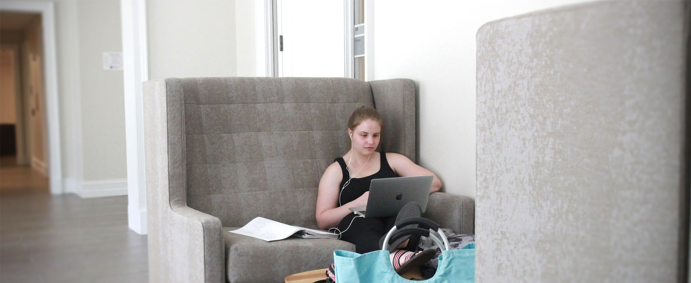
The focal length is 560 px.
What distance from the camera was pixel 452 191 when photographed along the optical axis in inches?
96.7

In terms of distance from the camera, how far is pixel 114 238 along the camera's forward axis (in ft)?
12.8

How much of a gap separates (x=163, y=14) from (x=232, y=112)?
7.21 feet

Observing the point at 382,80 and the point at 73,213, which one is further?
the point at 73,213

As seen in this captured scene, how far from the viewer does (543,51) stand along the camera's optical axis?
90 centimetres

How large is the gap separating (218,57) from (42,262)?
2005mm

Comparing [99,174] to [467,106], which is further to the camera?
[99,174]

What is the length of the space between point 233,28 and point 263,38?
533mm

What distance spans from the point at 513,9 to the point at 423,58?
581 millimetres

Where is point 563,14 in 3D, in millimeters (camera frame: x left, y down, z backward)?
(-343, -201, -877)

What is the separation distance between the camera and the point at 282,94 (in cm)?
248

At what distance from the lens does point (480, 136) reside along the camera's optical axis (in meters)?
1.02

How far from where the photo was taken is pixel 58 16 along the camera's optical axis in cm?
593

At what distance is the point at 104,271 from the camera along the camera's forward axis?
310 centimetres

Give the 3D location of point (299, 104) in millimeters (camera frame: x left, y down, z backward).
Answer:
(208, -167, -2504)

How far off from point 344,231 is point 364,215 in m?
0.10

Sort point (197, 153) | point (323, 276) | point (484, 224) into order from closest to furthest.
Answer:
point (484, 224) → point (323, 276) → point (197, 153)

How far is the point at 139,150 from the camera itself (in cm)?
413

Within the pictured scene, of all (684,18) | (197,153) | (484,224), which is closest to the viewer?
(684,18)

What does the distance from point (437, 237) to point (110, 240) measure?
294cm

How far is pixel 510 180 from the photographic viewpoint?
3.17 feet

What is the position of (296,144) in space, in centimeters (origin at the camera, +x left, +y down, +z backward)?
(22, 1, -248)

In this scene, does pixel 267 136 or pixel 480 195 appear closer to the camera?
pixel 480 195
